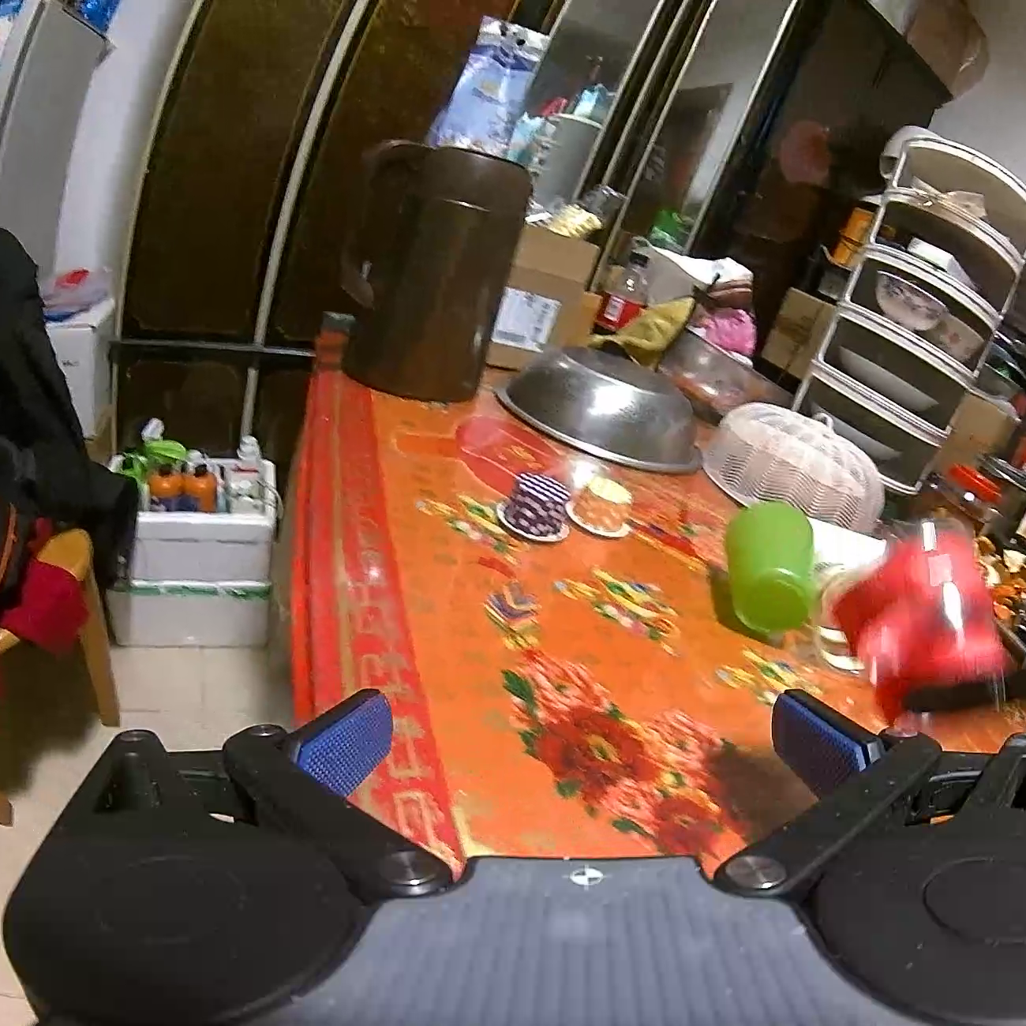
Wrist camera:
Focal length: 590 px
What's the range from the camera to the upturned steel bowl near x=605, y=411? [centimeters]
Around 60 cm.
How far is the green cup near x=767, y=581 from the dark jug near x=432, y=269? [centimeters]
Around 42 cm.
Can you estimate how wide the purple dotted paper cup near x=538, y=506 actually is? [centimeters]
Around 4 cm.
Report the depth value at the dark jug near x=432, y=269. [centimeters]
Around 51 cm.
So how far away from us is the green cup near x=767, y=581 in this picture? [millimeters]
Around 378 mm.
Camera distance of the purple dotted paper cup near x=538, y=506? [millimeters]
Around 399 mm.
